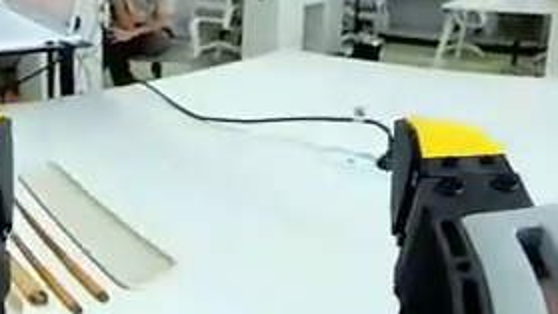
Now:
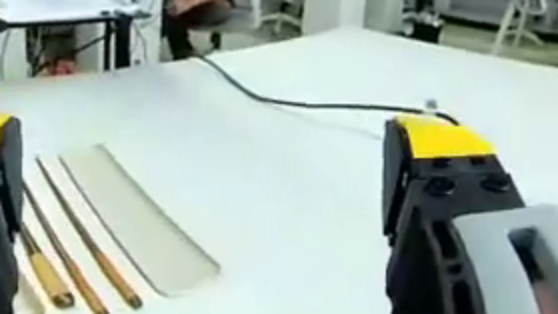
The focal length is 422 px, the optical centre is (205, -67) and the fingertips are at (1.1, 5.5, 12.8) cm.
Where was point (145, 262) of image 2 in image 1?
[106, 261]
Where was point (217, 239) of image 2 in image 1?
[170, 240]
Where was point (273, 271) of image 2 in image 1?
[224, 265]
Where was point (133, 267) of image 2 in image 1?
[95, 265]
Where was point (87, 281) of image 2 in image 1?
[56, 279]
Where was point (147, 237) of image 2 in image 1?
[105, 239]
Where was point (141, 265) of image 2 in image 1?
[102, 263]
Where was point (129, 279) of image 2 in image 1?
[93, 276]
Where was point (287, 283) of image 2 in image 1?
[238, 275]
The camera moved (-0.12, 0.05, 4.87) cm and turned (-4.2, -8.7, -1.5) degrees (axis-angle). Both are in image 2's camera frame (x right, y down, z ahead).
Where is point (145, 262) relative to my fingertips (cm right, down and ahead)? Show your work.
Match in image 1: (106, 261)
Lens distortion: too large to triangulate
Depth ≈ 25.6 cm
Right of the camera ≈ -4.7 cm
Down from the camera ≈ 26.0 cm
Offset = (right, down, depth) - fingertips = (-4.7, 26.0, 25.6) - (1.1, 5.5, 12.8) = (-5.8, 20.5, 12.8) cm
Between the fingers? no
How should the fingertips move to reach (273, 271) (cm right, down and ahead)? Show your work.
Match in image 1: (224, 265)
Lens distortion: too large to triangulate
Depth ≈ 25.2 cm
Right of the camera ≈ 5.4 cm
Down from the camera ≈ 26.8 cm
Offset = (right, down, depth) - fingertips = (5.4, 26.8, 25.2) - (1.1, 5.5, 12.8) = (4.3, 21.3, 12.4) cm
Between the fingers? no
